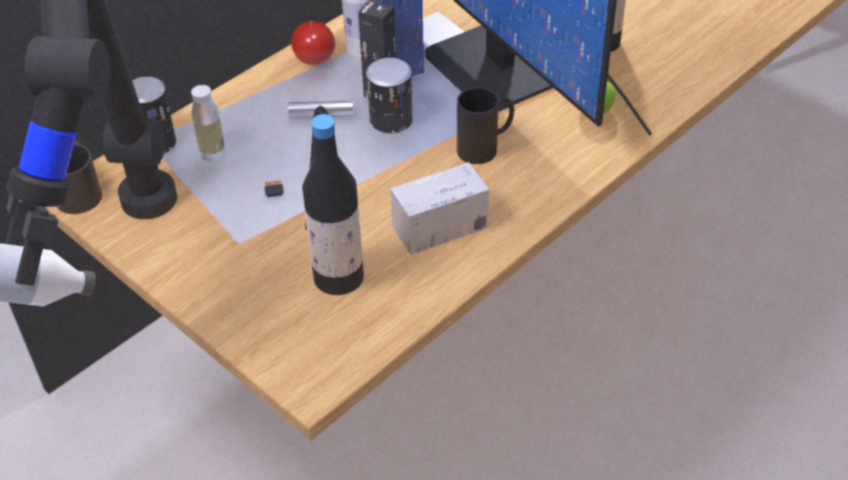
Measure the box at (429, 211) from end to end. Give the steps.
Actual size ≈ 15.5 cm
Opposite edges: (392, 224), (488, 192)
Apparent size = √((488 − 392)² + (224 − 192)²) = 101 px
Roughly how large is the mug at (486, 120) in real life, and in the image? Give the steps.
Actual size ≈ 11.9 cm
Opposite edges: (486, 89), (486, 162)
Apparent size = 162 − 89 = 73 px
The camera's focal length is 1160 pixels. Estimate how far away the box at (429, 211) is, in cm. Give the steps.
Distance from the camera = focal length × actual size ÷ apparent size = 1160 × 15.5 ÷ 101 = 178.0 cm
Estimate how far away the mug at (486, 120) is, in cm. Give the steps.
Distance from the camera = focal length × actual size ÷ apparent size = 1160 × 11.9 ÷ 73 = 189.1 cm
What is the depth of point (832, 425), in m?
2.476
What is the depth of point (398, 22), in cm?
199.1
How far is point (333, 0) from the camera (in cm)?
261.4
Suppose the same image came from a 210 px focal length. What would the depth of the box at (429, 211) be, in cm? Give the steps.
Distance from the camera = focal length × actual size ÷ apparent size = 210 × 15.5 ÷ 101 = 32.2 cm
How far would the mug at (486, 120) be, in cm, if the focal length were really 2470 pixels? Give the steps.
Distance from the camera = focal length × actual size ÷ apparent size = 2470 × 11.9 ÷ 73 = 402.6 cm
